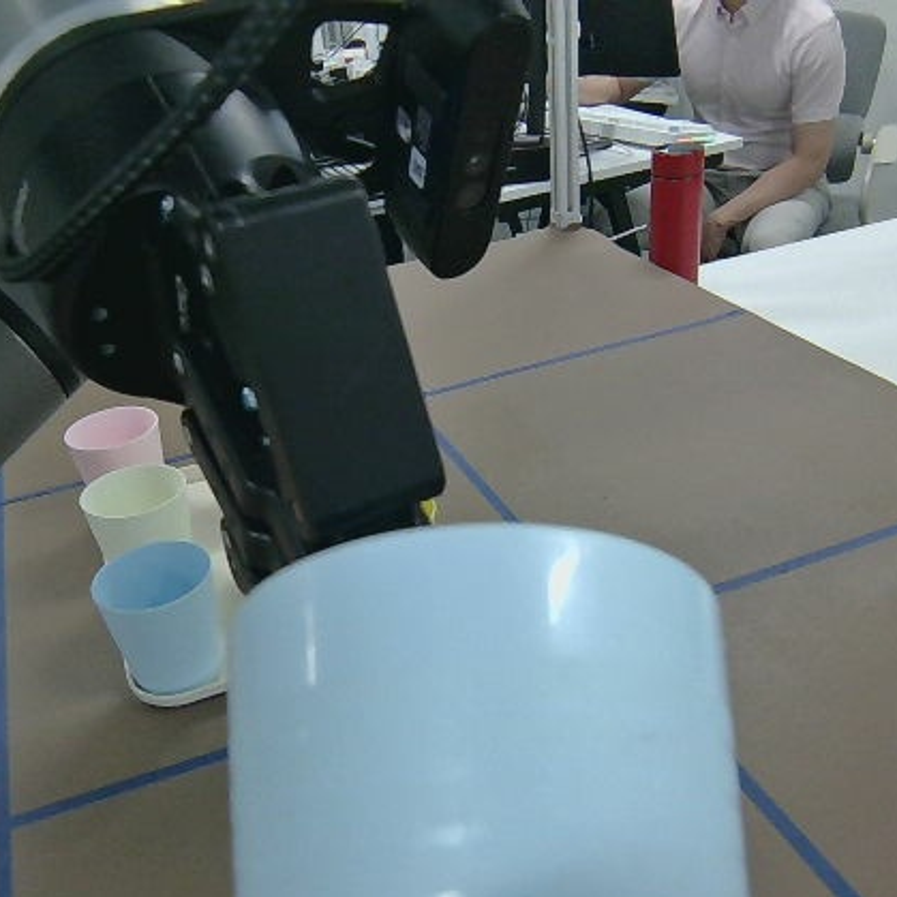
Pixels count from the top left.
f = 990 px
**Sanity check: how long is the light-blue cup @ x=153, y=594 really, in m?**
approximately 0.104 meters

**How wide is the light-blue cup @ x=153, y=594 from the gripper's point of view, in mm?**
approximately 65 millimeters

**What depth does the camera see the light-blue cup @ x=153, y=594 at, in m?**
approximately 0.667 meters

